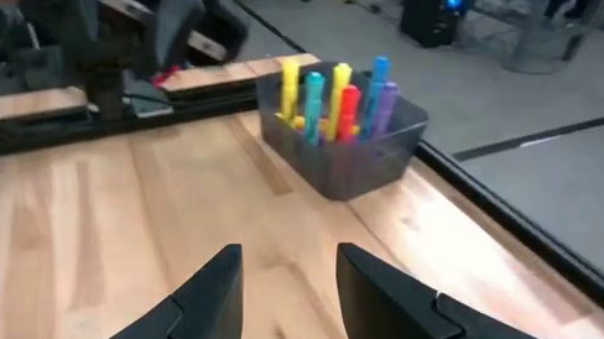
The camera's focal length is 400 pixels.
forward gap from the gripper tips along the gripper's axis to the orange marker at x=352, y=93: 32.3 cm
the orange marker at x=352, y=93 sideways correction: 8.2 cm to the right
